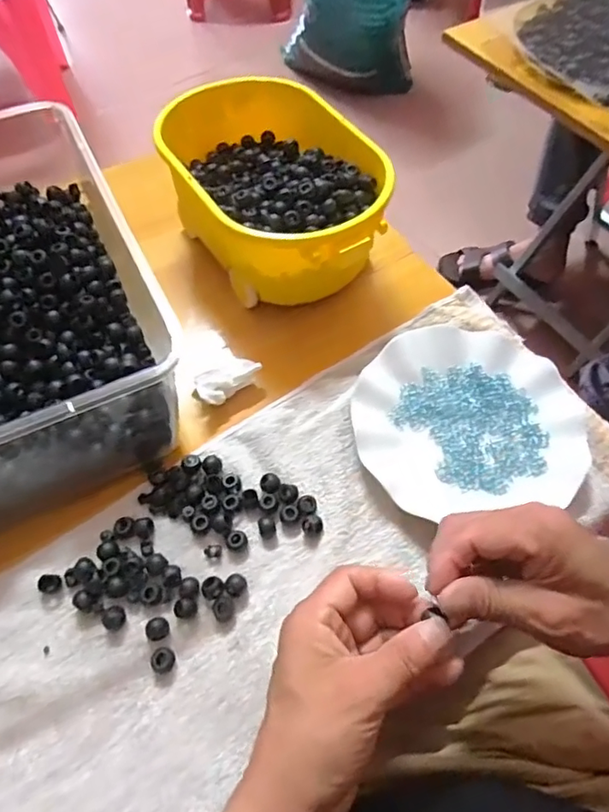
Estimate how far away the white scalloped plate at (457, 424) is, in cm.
45.0
